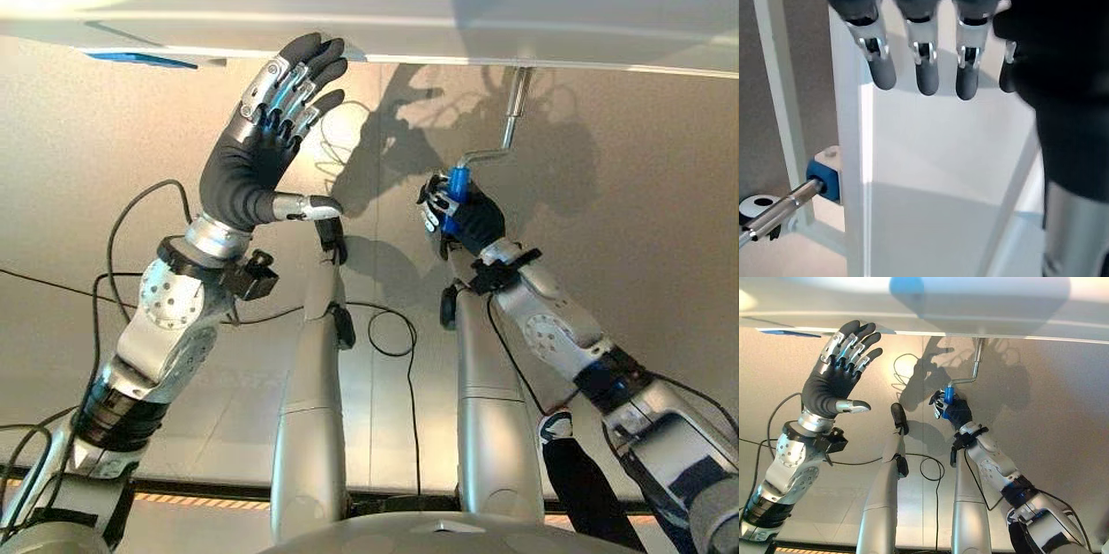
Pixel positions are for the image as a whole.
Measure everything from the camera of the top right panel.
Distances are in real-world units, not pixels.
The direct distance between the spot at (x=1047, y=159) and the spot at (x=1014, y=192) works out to 12cm.
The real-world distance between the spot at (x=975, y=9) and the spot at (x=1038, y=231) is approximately 14cm.
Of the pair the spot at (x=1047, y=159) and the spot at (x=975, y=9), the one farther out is the spot at (x=975, y=9).
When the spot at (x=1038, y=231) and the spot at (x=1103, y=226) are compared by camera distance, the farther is the spot at (x=1038, y=231).
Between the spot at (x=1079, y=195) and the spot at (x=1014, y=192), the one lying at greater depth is the spot at (x=1014, y=192).
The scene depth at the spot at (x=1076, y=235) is 6cm.
